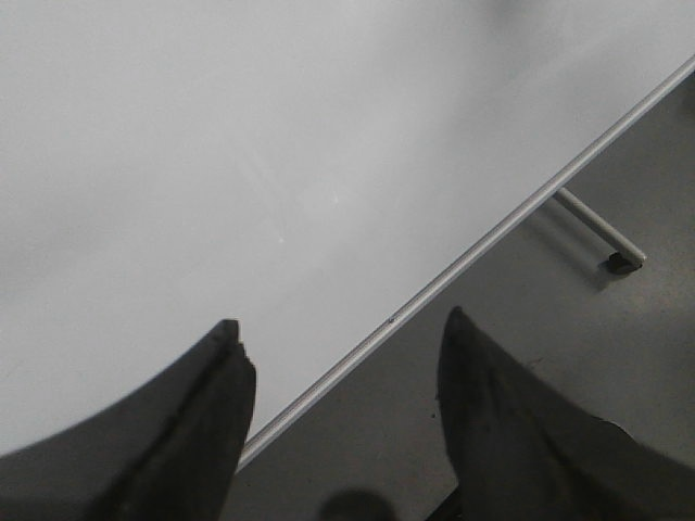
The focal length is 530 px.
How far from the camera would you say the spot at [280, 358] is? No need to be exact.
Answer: I'd say 0.41 m.
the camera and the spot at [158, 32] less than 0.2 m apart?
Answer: No.
